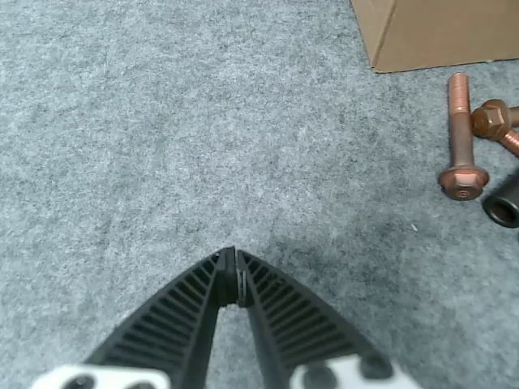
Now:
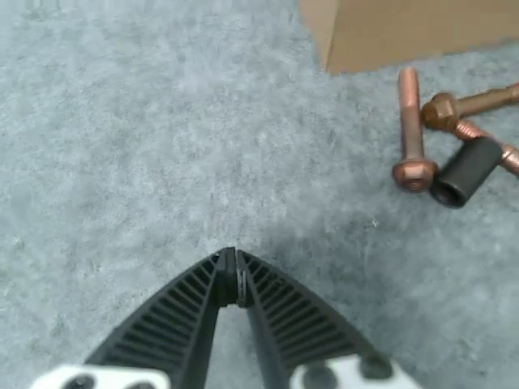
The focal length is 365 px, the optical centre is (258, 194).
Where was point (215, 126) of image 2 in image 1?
[254, 116]
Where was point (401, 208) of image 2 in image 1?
[443, 214]
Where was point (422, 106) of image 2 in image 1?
[471, 112]
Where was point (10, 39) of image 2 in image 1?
[56, 17]
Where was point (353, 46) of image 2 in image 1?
[402, 45]
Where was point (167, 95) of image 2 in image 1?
[208, 82]
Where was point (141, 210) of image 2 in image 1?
[176, 194]
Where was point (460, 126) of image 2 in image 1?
[508, 136]
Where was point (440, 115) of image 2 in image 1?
[491, 123]
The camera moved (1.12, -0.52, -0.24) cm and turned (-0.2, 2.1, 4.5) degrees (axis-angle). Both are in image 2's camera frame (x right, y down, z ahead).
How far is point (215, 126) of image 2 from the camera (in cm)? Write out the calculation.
Match in image 1: (254, 116)
Lens distortion: small
Corrected for the turn = (254, 116) rotated by (0.2, -2.1, -4.5) degrees = (234, 116)
Shift in x = 234 - 215 = 19 px
Pixels from centre = 234 - 258 = -24 px
Depth = (focal length * move right - pixels from centre * move ahead) / shift = (365 * 1.12 - (-24) * (-0.24)) / 19 = (408.8 - 5.76) / 19 = 403.04 / 19 = 21.2 cm
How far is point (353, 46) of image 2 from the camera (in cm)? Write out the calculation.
Match in image 1: (402, 45)
Lens distortion: small
Corrected for the turn = (402, 45) rotated by (0.2, -2.1, -4.5) degrees = (375, 35)
Shift in x = 375 - 353 = 22 px
Pixels from centre = 375 - 258 = 117 px
Depth = (focal length * move right - pixels from centre * move ahead) / shift = (365 * 1.12 - 117 * (-0.24)) / 22 = (408.8 - (-28.08)) / 22 = 436.88 / 22 = 19.9 cm
